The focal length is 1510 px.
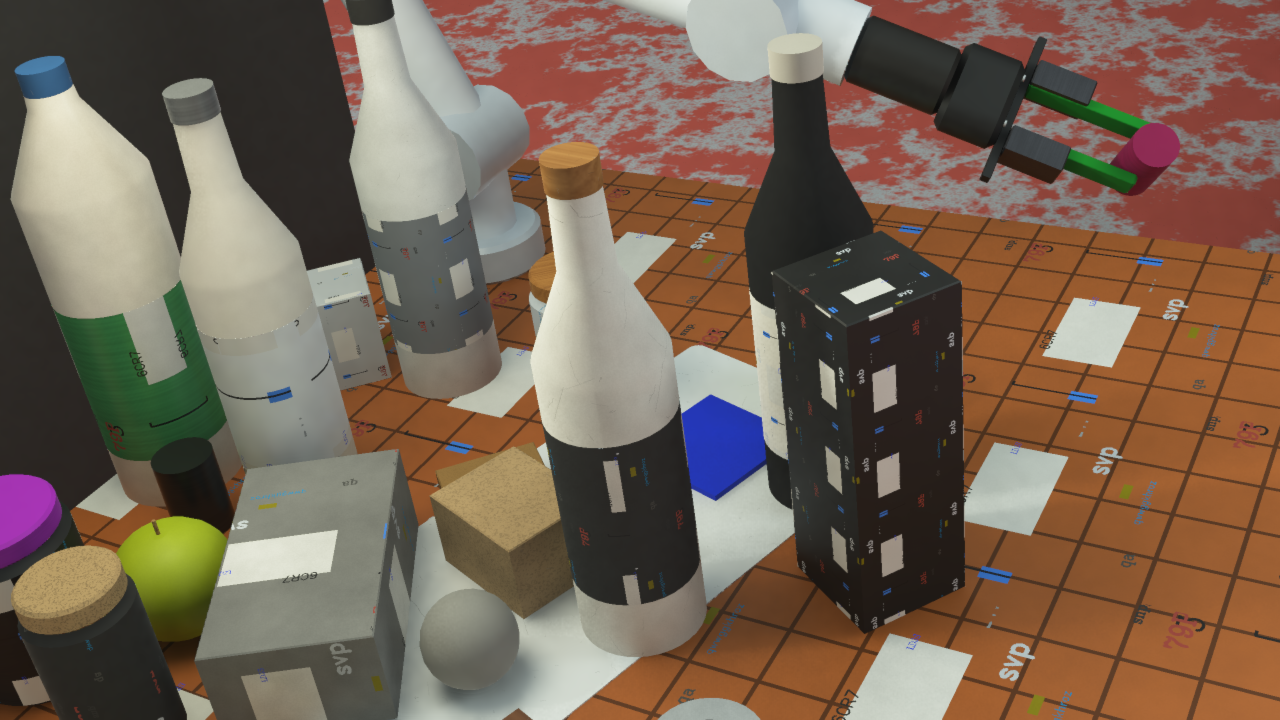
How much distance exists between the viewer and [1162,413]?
1005 millimetres

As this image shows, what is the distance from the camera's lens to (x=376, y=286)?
129.1 centimetres

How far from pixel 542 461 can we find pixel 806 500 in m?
0.209

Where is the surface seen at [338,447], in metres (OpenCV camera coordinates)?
(-0.202, 0.059, 1.010)

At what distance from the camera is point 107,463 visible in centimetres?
136.1

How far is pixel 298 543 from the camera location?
89.7 centimetres

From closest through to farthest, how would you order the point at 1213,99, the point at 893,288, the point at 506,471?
the point at 893,288, the point at 506,471, the point at 1213,99

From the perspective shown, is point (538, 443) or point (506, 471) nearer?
point (506, 471)

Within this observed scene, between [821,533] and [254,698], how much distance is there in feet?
1.090

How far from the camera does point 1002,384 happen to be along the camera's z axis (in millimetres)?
1056

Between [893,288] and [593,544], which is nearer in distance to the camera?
[893,288]

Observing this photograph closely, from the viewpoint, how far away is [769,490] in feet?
3.237

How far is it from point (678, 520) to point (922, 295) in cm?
18.5

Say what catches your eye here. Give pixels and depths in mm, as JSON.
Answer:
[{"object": "jar", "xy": [93, 639], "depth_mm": 789}, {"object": "box", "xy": [313, 593], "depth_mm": 856}]

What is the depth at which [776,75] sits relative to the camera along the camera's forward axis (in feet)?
2.718

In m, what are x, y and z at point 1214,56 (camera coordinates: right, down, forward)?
(1.154, -0.609, 3.031)

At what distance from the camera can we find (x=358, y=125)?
3.412 feet

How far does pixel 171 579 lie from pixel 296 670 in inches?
4.57
